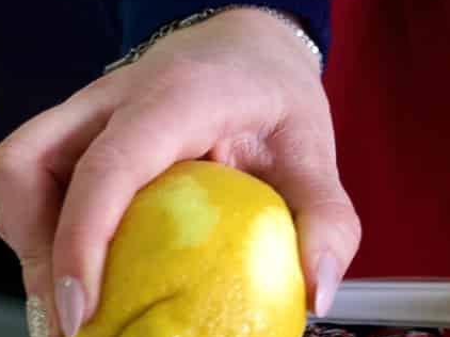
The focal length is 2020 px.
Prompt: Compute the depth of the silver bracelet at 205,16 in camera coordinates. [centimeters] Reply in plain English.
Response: The silver bracelet at 205,16 is at a depth of 67.0 centimeters.

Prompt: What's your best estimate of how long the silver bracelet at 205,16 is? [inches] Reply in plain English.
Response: Tip to tip, the silver bracelet at 205,16 measures about 2.7 inches.

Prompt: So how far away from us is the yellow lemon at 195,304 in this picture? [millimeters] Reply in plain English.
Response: From the viewpoint of this photo, the yellow lemon at 195,304 is 519 millimeters away.

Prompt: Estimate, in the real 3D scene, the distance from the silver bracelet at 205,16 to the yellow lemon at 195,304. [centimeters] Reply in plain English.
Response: distance from the silver bracelet at 205,16 to the yellow lemon at 195,304 is roughly 18.4 centimeters

